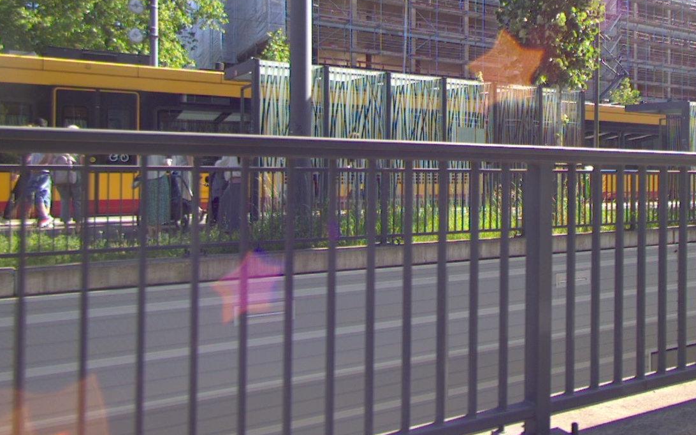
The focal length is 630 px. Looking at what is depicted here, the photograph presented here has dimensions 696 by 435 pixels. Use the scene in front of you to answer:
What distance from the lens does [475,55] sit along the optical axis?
196ft

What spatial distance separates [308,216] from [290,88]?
25.5 ft

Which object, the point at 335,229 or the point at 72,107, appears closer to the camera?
the point at 335,229

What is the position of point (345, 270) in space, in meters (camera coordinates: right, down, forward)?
(-0.01, 0.63, 8.06)

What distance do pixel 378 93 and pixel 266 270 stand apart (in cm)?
457

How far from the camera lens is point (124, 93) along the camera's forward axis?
1289 cm

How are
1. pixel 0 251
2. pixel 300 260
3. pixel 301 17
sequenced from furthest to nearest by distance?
pixel 301 17 → pixel 300 260 → pixel 0 251

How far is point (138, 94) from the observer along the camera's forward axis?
13.0m

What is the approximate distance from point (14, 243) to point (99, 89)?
5993 mm

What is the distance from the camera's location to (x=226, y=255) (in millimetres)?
7461

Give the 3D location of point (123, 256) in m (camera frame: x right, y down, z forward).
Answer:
(-2.63, 0.43, 7.80)

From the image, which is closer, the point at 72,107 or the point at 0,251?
the point at 0,251

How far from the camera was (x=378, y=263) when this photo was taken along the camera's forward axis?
326 inches

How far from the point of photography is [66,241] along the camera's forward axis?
325 inches

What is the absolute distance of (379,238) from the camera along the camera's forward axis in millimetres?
8327

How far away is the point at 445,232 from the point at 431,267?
38.9 inches

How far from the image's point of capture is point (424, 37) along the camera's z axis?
52.3 m

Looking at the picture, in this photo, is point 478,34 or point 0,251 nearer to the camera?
point 0,251

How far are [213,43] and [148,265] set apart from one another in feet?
160

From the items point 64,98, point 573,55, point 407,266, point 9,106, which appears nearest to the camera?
point 407,266

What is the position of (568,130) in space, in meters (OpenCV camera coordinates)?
(4.78, -1.80, 13.10)

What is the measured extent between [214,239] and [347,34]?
42275 mm

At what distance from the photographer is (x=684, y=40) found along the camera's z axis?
211 feet
